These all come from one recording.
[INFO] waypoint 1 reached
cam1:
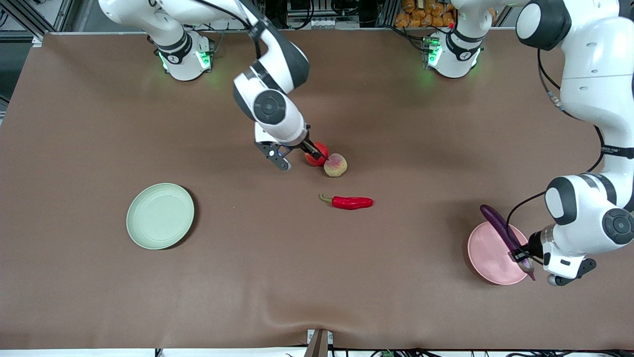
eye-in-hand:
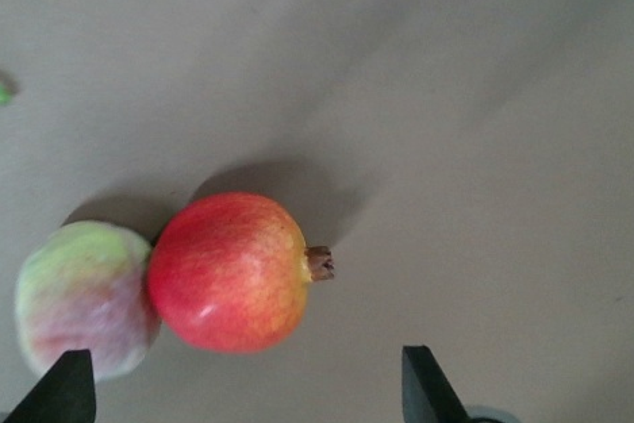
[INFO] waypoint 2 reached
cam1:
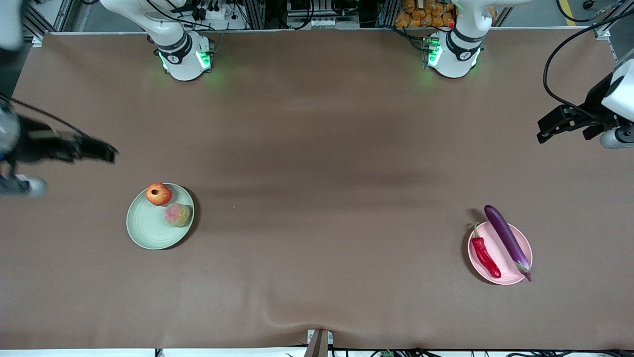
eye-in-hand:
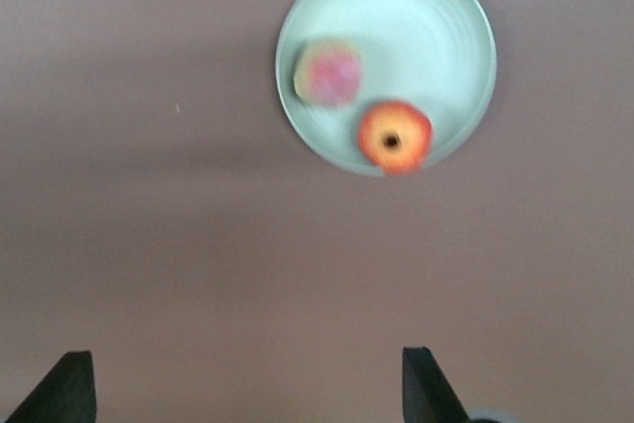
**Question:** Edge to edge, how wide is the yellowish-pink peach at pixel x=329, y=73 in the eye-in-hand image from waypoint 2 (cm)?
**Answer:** Close to 7 centimeters.

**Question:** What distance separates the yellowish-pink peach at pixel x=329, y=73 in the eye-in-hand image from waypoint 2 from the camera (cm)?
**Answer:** Roughly 55 centimeters.

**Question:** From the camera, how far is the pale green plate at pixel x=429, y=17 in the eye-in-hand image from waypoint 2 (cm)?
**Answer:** 54 centimeters, roughly.

